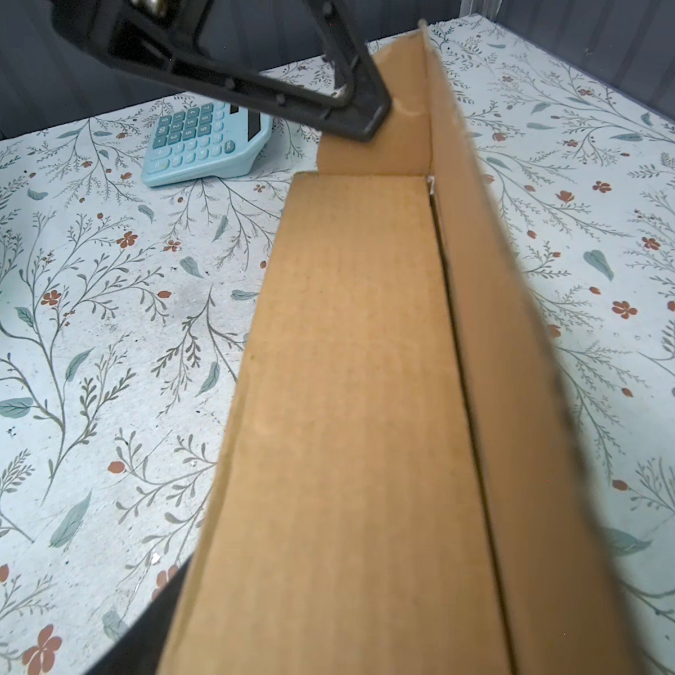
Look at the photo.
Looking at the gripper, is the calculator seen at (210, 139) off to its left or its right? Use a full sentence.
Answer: To line up with the calculator seen at (210, 139), the gripper must shift left.
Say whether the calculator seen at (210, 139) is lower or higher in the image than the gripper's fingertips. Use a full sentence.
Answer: The calculator seen at (210, 139) is higher in the image.
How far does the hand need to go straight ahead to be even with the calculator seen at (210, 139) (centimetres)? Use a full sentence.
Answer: Along the gripper's pointing direction, the calculator seen at (210, 139) lies ahead of the fingertips by 38.0 centimetres.
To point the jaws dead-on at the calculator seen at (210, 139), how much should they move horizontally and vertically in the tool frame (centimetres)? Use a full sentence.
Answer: In the gripper frame, pointing the fingers straight at the calculator seen at (210, 139) calls for a shift of 15.1 centimetres to the left and 7.9 centimetres up.
